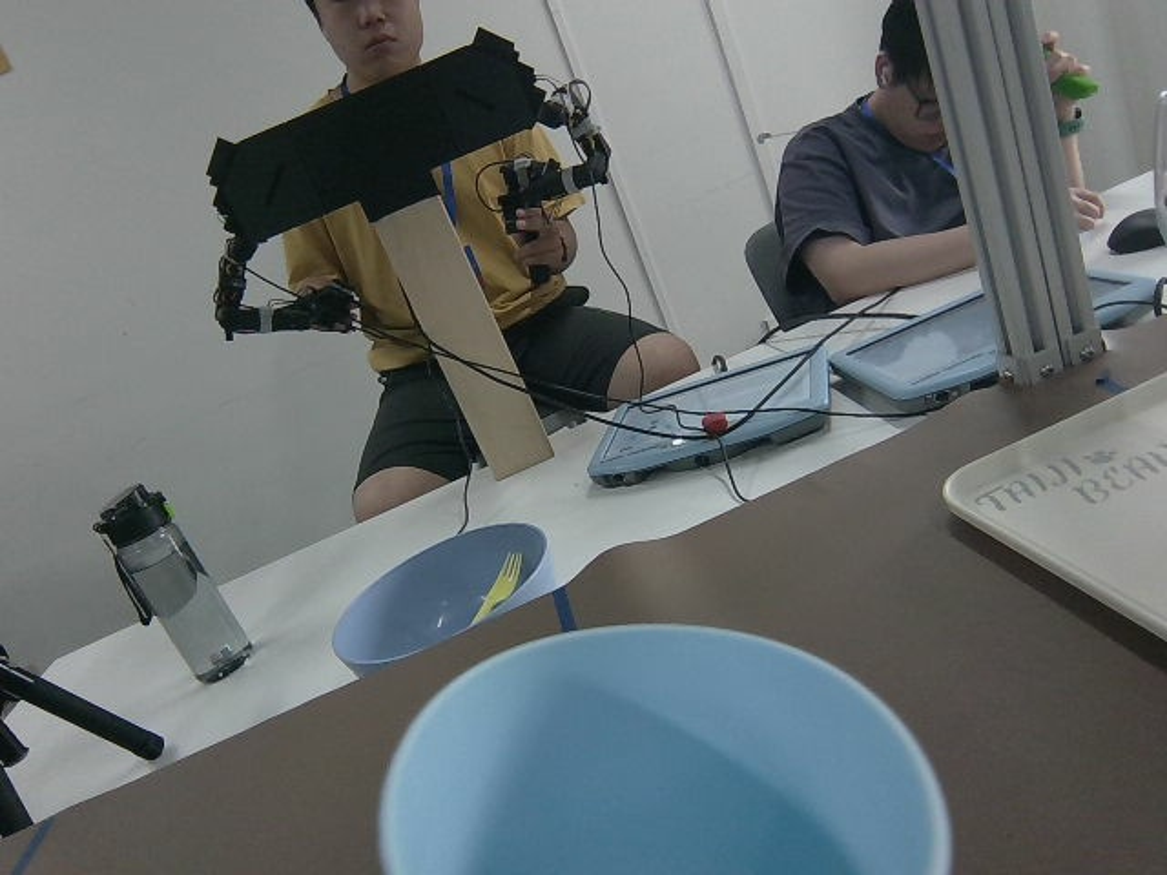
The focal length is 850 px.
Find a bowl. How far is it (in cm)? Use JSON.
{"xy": [427, 600], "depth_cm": 77.7}
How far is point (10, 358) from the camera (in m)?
2.193
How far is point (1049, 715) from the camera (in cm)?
34.9
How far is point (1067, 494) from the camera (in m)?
0.473
